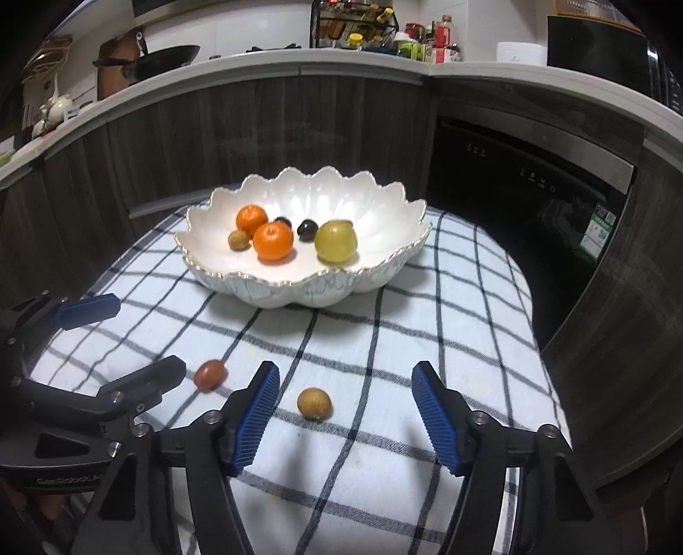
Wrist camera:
What distance separates the point at (255, 103) from the camera?
Answer:
The point at (255, 103) sits 53.7 cm from the camera.
I'd like the distance from the camera to the brown fruit near (315, 402).
Answer:
The brown fruit near (315, 402) has a depth from the camera of 16.1 cm.
Nearer to camera: the point at (167, 413), or the point at (250, 84)?
Answer:
Of the point at (167, 413) and the point at (250, 84), the camera is closer to the point at (167, 413).
